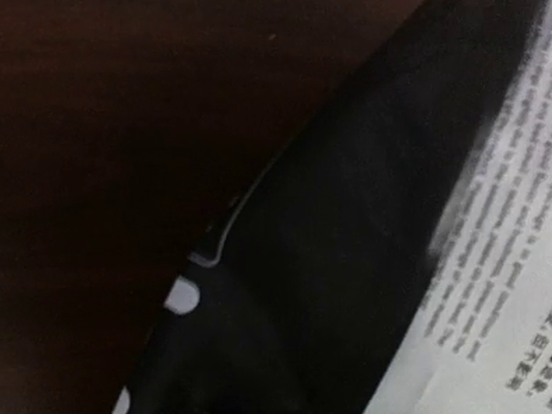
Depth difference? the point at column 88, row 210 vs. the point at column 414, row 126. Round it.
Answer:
about 7 cm
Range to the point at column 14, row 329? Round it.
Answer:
about 14 cm
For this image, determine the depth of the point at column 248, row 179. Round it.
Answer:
about 17 cm
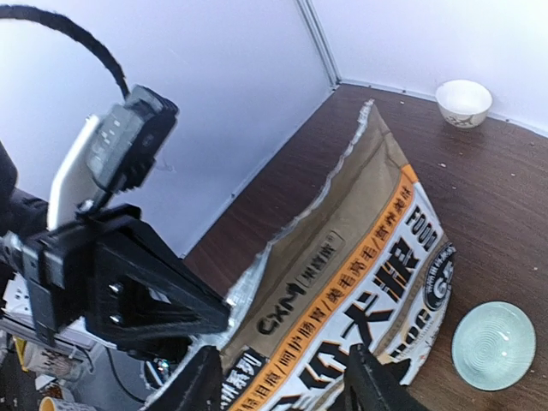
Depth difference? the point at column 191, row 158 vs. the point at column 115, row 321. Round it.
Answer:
about 48 cm
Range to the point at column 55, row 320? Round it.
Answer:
about 11 cm
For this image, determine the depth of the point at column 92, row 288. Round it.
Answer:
about 13 cm
